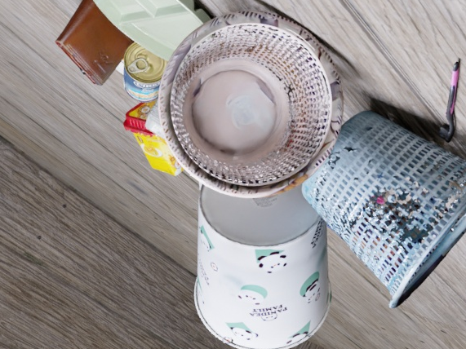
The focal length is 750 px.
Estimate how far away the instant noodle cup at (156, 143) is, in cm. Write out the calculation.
Edge pixels: (142, 102), (173, 176)
True span parallel to the image plane: about 14.8 cm
Span in the image = sqrt((173 - 142)^2 + (176 - 102)^2) = 80 px
Depth = focal length * true span / span in the image = 750 * 14.8 / 80 = 138.8 cm
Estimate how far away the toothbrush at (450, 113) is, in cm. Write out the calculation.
Edge pixels: (460, 59), (443, 140)
True span parallel to the image plane: about 9.7 cm
Span in the image = sqrt((460 - 443)^2 + (140 - 59)^2) = 83 px
Depth = focal length * true span / span in the image = 750 * 9.7 / 83 = 87.7 cm
